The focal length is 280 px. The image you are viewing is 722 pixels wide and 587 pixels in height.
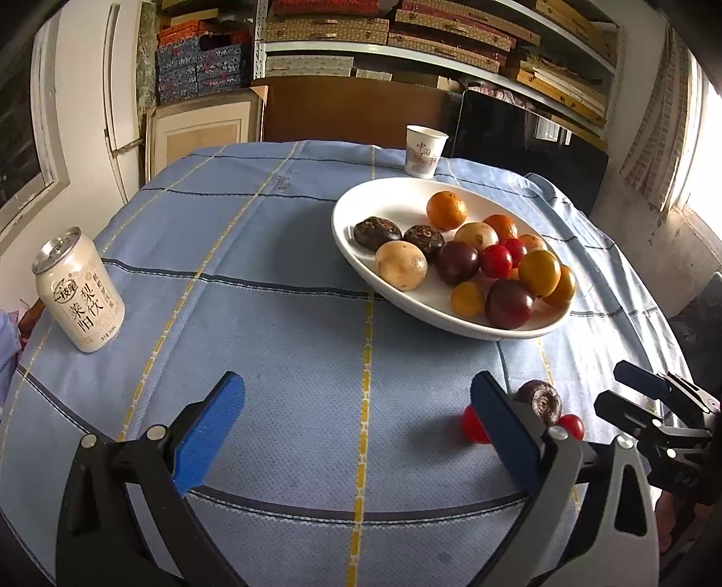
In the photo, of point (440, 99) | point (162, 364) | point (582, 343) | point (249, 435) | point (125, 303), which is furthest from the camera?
point (440, 99)

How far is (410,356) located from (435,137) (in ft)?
1.22

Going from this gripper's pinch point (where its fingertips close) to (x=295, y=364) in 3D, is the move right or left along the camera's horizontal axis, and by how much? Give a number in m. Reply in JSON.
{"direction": "left", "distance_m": 0.041}

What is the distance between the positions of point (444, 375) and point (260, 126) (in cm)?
125.4

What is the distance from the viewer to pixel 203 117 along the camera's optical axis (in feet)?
3.06

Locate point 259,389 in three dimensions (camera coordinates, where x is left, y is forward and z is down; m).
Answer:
(0.063, 0.164, 0.059)

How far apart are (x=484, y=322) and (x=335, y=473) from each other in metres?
0.15

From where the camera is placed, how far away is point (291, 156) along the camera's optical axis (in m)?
0.46

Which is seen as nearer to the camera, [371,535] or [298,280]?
[371,535]

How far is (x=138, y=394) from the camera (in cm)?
14.2

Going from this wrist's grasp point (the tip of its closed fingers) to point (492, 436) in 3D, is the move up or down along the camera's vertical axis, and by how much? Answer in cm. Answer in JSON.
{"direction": "down", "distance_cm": 1.7}

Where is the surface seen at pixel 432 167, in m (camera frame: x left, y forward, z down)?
(-0.130, 0.432, -0.226)

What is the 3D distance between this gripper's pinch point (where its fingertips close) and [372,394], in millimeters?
50

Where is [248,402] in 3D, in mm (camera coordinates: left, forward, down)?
(68, 157, 66)

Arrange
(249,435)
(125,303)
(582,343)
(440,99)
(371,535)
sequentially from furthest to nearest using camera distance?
(440,99) > (582,343) > (125,303) > (249,435) > (371,535)

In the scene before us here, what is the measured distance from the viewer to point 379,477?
0.13 metres

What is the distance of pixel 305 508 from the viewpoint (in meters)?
0.12

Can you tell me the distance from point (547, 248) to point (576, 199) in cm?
142.9

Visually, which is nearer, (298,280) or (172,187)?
(298,280)

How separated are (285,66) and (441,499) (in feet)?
4.78

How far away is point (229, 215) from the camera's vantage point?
0.982 ft

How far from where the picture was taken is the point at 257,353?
0.18 metres

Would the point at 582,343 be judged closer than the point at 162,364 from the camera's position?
No

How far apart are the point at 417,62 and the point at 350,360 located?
1.41m

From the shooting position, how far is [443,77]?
37.97 inches

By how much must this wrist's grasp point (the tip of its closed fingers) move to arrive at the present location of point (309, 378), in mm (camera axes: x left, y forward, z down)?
(31, 44, 18)

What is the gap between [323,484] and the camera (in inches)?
5.04
